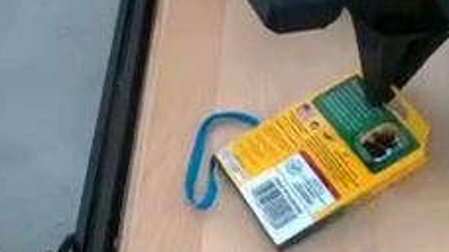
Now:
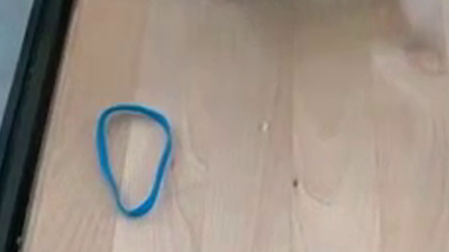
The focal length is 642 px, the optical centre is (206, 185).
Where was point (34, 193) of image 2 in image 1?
[127, 198]
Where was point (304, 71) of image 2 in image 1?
hidden
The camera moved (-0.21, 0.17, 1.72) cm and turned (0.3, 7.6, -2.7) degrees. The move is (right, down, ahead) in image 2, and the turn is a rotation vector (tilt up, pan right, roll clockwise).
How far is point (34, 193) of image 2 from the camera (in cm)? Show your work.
Match in image 1: (127, 198)
Lens distortion: small
Corrected for the turn = (127, 198) rotated by (-0.3, -7.6, 2.7) degrees = (38, 196)
Shift in x = 38 - 34 = 4 px, too small to triangulate
Estimated depth ~ 36.2 cm
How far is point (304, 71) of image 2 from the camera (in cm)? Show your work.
Match in image 1: hidden, so can't triangulate
Estimated depth ~ 38.6 cm
